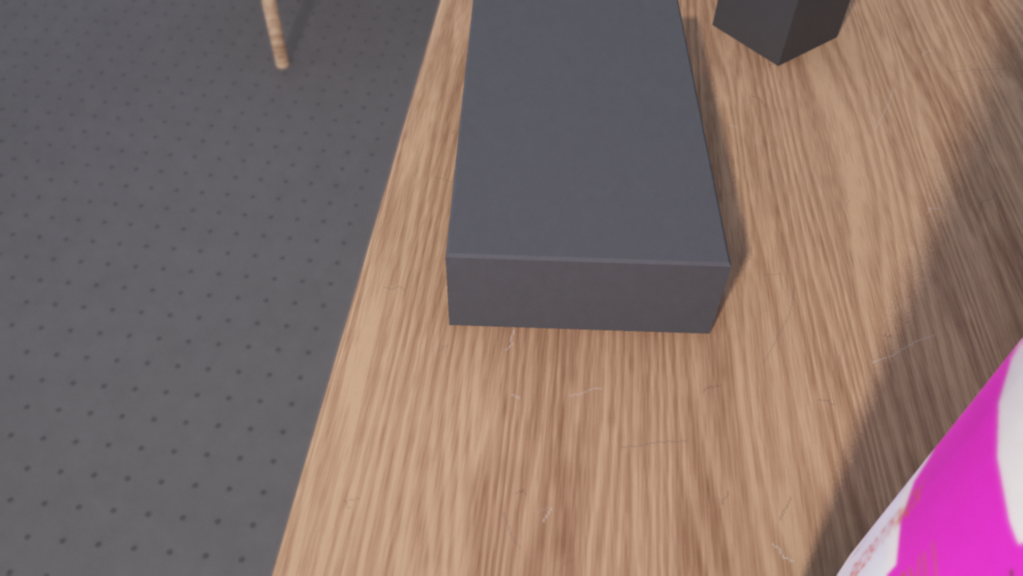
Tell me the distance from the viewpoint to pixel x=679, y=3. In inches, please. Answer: 14.4
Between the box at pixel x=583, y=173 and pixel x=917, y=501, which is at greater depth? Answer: box at pixel x=583, y=173
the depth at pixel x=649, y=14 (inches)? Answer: 11.8
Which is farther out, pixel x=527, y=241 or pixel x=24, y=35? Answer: pixel x=24, y=35
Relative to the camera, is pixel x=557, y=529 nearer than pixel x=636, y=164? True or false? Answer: True
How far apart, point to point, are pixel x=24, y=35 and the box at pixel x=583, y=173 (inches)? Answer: 80.1
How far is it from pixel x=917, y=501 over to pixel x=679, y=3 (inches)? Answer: 11.6
